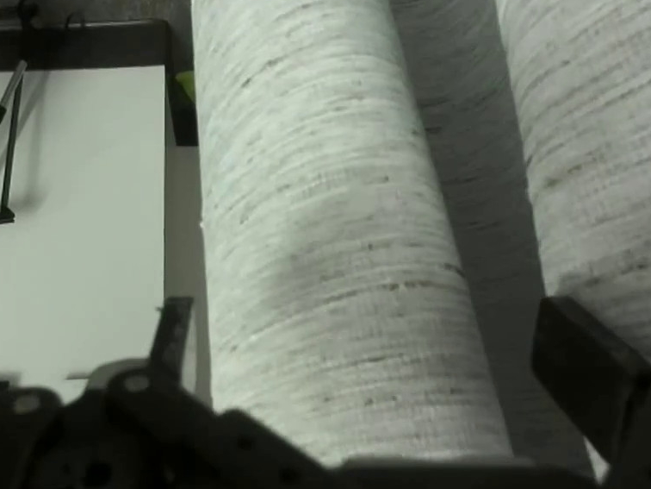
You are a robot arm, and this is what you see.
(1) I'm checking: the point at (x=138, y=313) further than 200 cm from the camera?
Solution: no
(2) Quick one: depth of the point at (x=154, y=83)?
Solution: 187 cm
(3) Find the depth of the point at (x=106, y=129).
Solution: 177 cm
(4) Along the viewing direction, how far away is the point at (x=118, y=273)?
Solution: 155 cm
